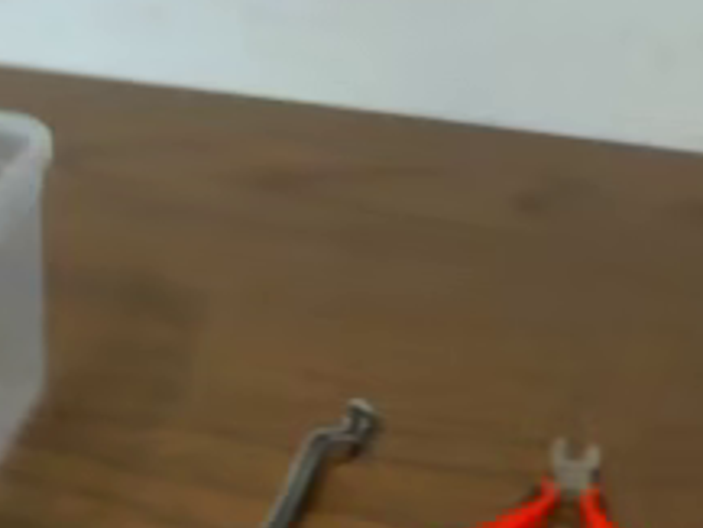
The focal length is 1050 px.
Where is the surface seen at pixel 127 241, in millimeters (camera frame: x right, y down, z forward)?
(-98, -10, 487)

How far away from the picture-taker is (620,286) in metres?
0.468

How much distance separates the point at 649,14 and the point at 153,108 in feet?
0.924

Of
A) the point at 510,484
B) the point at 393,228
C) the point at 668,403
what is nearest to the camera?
the point at 510,484

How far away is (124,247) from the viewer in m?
0.481

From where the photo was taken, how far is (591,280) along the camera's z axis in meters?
0.473

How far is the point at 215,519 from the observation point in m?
0.340

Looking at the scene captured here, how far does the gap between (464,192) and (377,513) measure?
23.6 cm

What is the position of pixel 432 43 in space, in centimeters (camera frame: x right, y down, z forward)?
(4.6, -12.1, 58.1)

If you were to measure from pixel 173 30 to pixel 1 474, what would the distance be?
320 mm

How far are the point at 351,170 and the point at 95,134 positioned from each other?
0.139m

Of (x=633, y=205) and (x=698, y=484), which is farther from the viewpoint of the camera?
(x=633, y=205)

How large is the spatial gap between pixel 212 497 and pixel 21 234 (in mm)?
102

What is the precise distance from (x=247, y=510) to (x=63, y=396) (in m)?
0.090

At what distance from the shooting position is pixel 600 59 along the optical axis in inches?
22.42

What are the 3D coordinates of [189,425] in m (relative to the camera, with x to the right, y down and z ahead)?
(-0.055, 0.057, 0.379)

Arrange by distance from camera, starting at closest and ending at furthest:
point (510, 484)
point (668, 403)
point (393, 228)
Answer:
point (510, 484) < point (668, 403) < point (393, 228)

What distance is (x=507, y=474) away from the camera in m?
0.360

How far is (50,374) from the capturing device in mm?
403

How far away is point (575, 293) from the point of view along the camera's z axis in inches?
18.18

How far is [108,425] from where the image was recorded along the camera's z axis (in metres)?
0.378

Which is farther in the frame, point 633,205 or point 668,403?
point 633,205
